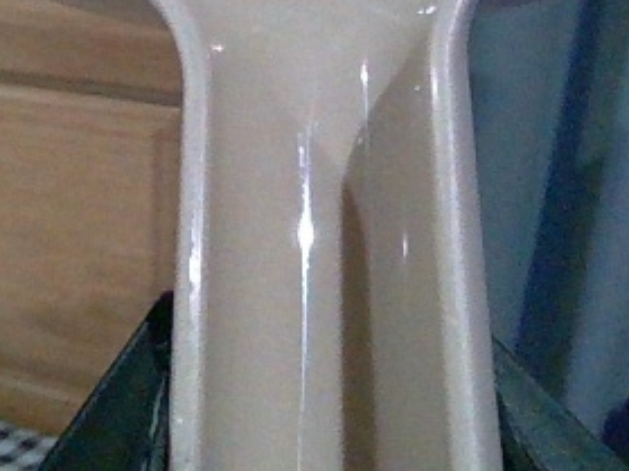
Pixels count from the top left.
### how much further is the point at (600, 244) than the point at (402, 390) from the cam
A rough figure will do.
Taking the point at (402, 390) as the reference, the point at (600, 244) is farther away by 29 inches.

### Which of these is closer to the viewer: the point at (330, 181) or the point at (89, 467)?
Comparing the point at (330, 181) and the point at (89, 467), the smaller distance from the camera belongs to the point at (89, 467).

### Less than 6 inches between the lens and the point at (251, 424)?
yes

### Say the depth of the point at (156, 451). A rough figure will do.
The camera is separated from the point at (156, 451) by 3 inches.

### The point at (481, 361): more than 2 inches from the lens or not?
yes

